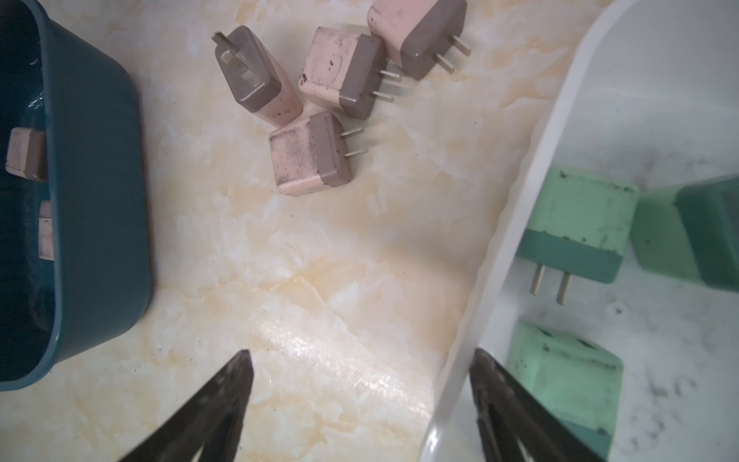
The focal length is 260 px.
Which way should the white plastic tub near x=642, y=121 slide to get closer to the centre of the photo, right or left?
left
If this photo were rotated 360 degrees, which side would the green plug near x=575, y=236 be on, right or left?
right
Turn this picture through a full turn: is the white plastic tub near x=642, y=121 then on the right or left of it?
right
